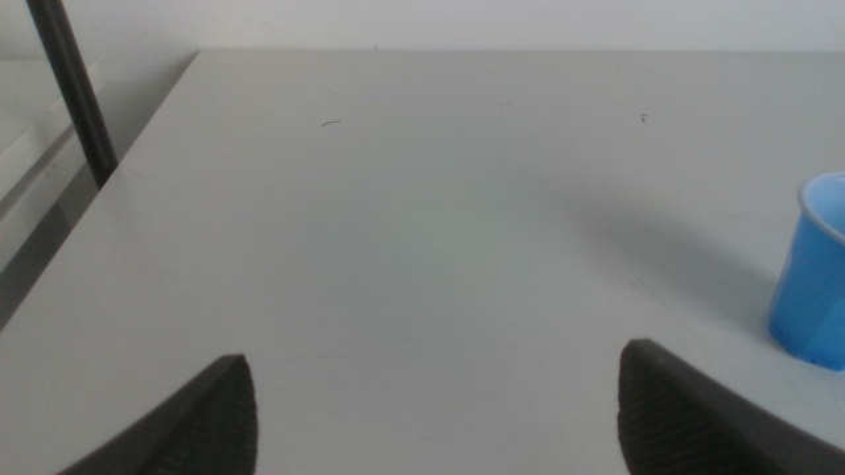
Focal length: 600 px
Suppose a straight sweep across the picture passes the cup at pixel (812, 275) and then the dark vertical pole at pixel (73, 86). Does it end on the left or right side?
left
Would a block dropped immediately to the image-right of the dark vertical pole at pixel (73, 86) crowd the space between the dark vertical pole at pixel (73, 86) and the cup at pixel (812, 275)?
yes
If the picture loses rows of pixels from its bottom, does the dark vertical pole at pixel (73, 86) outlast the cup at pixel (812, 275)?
yes
